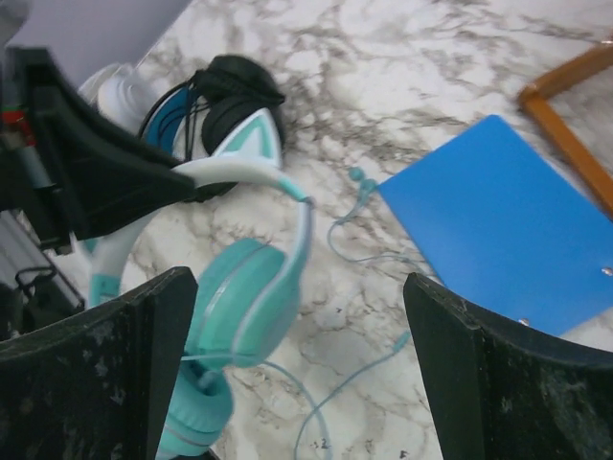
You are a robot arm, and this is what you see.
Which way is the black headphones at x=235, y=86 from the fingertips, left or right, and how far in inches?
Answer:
left by 3.1
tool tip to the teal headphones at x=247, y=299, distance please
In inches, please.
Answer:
3.1
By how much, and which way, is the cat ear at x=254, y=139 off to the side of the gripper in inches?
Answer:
left by 1.3
